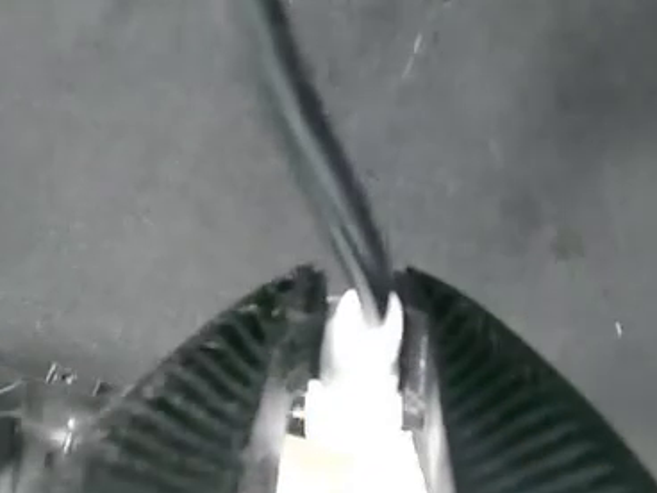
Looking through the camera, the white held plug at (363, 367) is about 0.125 m away.
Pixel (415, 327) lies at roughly 0.123 m from the camera.
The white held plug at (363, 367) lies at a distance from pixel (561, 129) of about 0.055 m.
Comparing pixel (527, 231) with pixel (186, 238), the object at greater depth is pixel (186, 238).
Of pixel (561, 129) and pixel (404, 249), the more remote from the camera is pixel (404, 249).
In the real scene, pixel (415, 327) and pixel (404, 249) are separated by 0.059 m, point to point.
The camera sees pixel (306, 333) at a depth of 0.119 m.
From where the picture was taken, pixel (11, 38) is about 0.152 m away.
